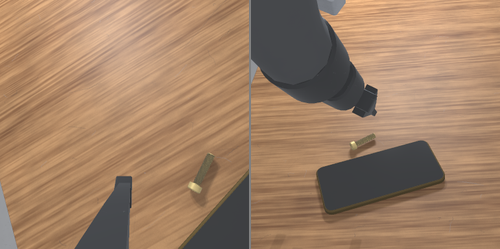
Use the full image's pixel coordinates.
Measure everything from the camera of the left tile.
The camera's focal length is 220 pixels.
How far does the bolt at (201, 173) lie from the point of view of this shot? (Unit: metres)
Around 0.201 m
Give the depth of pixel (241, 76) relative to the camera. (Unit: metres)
Around 0.227 m
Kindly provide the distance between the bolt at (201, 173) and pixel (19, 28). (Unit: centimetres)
Around 33.2 cm
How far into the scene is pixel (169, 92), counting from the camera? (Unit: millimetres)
Around 244 mm
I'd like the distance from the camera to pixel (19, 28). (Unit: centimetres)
Around 34.2 cm
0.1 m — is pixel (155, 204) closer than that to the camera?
No
